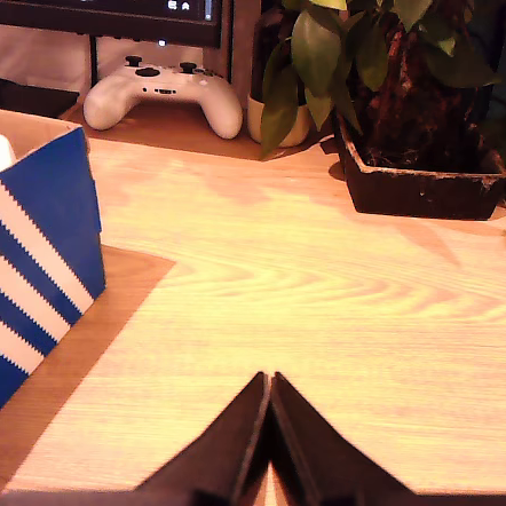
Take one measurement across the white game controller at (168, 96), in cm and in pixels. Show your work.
Physical span ~ 14.9 cm
Endpoints: (90, 91), (239, 101)
Apparent span = sqrt((239 - 90)**2 + (101 - 91)**2) = 149 px
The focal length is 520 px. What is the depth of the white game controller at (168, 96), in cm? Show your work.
Distance from the camera = focal length * physical span / apparent span = 520 * 14.9 / 149 = 52.0 cm
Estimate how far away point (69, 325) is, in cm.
30.4
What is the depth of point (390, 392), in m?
0.289
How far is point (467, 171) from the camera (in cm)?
47.2
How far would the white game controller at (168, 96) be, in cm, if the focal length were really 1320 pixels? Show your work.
Distance from the camera = focal length * physical span / apparent span = 1320 * 14.9 / 149 = 132.0 cm
